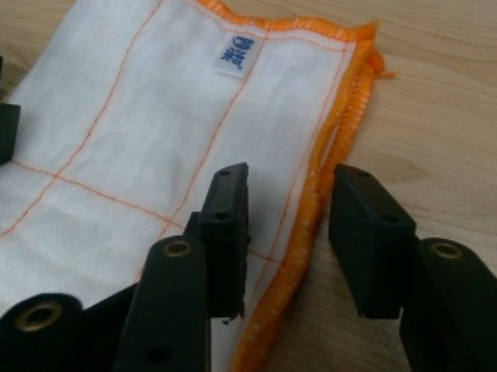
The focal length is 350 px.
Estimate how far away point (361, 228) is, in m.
0.074
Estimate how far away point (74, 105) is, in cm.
13.8
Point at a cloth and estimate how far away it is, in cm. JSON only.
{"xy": [175, 88], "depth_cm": 13.4}
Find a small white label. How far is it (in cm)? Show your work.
Pixel: (234, 63)
Endpoints: (224, 48), (252, 62)
Apparent size = √((252 - 224)² + (62 - 48)²) = 31 px
Actual size ≈ 1.3 cm
Distance = focal length × actual size / apparent size = 350 × 1.3 / 31 = 14.7 cm
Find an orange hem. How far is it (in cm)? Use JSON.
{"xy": [363, 71], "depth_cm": 13.3}
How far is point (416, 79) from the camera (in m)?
0.137
